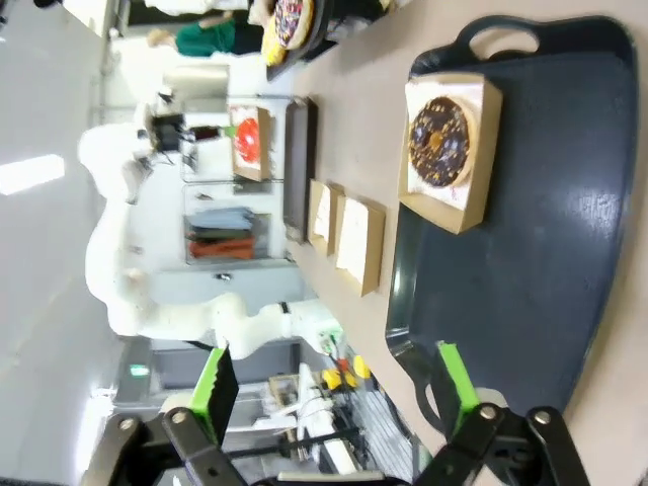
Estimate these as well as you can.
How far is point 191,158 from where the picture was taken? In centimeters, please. Roughly 401.8 cm from the viewpoint.
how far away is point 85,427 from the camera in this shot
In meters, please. 2.790 m.
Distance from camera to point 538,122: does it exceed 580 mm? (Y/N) N
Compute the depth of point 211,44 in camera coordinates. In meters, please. Looks like 2.443 m.
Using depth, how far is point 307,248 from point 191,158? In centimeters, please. 358.6 cm or so.
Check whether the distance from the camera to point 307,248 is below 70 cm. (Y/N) N
